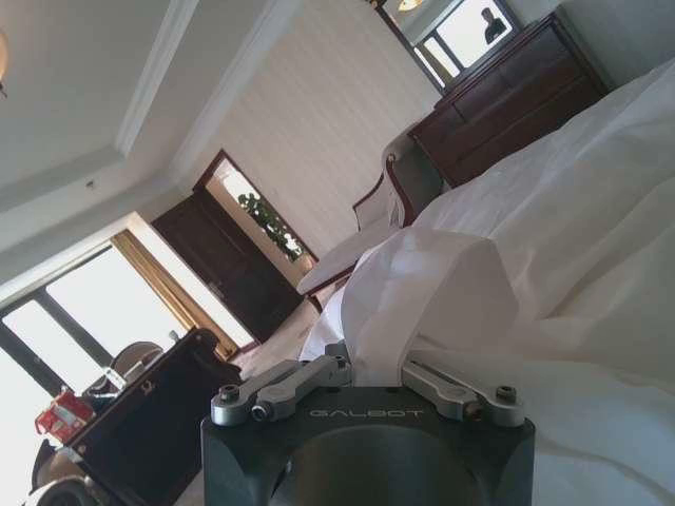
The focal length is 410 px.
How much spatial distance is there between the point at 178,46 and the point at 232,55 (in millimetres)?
829

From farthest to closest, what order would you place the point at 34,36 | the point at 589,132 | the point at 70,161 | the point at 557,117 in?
the point at 70,161, the point at 557,117, the point at 34,36, the point at 589,132

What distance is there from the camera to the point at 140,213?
4.678 m

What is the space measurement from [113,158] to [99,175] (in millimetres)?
206

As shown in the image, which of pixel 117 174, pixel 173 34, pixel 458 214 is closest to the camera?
pixel 458 214

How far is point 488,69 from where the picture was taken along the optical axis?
254.3cm

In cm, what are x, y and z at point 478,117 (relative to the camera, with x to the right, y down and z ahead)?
(95.1, -90.9, 271.1)

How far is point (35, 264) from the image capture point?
3.860 metres

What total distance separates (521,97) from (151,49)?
2.556 meters

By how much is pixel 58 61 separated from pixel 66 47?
4.08 inches

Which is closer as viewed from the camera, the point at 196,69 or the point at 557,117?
the point at 557,117

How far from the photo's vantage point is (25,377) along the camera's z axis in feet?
13.799

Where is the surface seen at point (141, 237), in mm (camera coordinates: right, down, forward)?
(-2243, -210, 4824)

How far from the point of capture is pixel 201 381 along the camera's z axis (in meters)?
3.294

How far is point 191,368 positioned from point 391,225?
195.5cm

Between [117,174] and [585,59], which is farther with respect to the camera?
[117,174]

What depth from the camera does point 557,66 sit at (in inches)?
93.05

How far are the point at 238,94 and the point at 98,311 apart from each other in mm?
3063

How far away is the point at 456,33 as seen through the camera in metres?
2.887

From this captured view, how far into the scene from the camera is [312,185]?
13.778 ft

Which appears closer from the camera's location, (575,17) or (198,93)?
(575,17)

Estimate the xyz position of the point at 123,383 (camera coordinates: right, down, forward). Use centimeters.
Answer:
(-166.3, 101.3, 325.9)

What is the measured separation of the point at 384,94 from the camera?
3.381m
